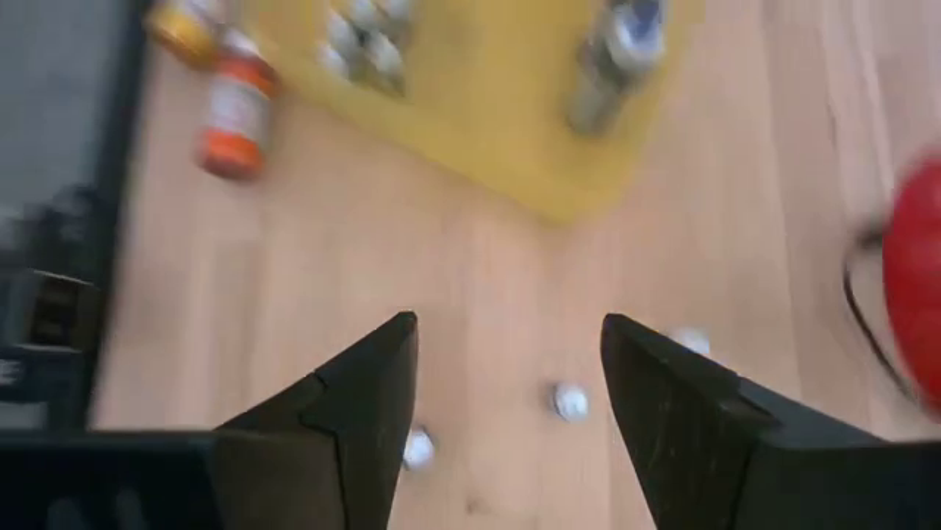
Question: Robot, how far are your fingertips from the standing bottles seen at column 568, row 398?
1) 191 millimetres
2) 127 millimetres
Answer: 1

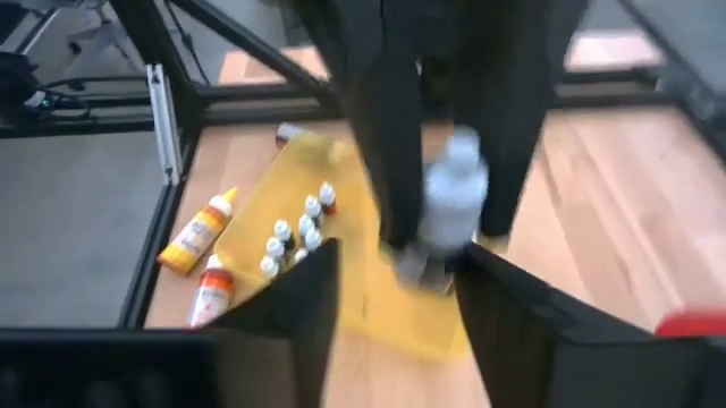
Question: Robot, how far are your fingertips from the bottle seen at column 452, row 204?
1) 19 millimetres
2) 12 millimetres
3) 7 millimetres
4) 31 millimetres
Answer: 4

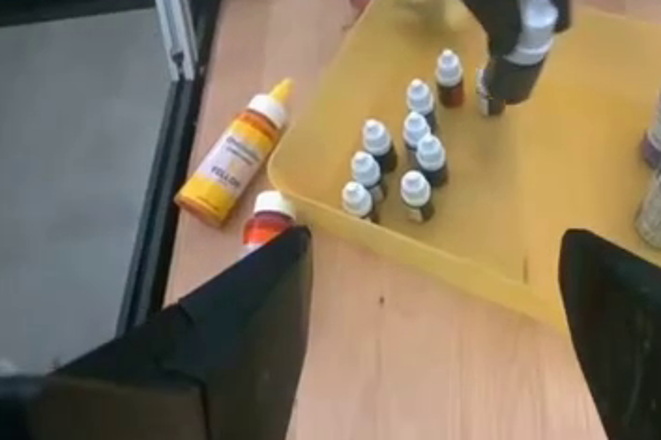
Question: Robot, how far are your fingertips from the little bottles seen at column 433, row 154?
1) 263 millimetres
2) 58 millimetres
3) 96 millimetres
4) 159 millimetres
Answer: 1

